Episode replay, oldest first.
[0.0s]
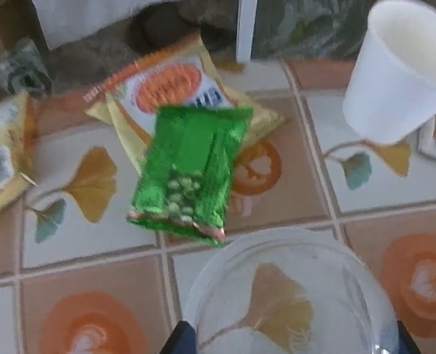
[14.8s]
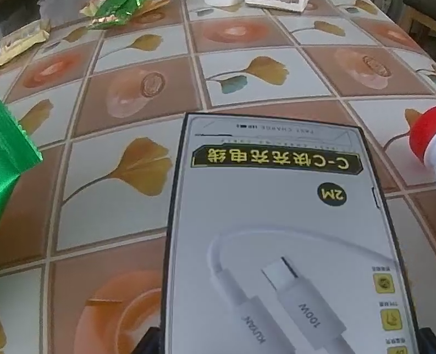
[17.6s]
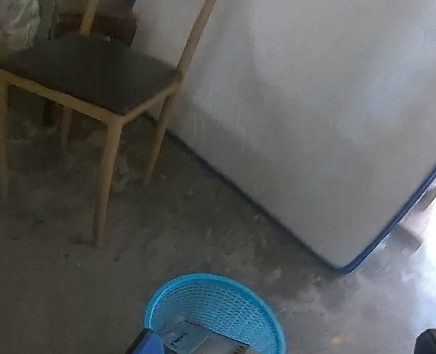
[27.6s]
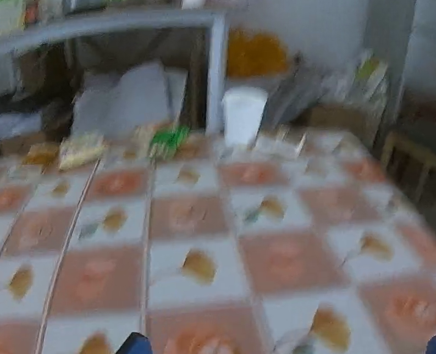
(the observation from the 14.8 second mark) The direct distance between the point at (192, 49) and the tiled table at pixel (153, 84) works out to seven centimetres.
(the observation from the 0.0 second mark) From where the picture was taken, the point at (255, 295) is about eleven centimetres away.
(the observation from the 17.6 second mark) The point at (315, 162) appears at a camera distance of one hundred three centimetres.
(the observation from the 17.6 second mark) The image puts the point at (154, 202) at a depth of one hundred four centimetres.
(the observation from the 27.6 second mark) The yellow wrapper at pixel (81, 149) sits fifty-five centimetres from the camera.
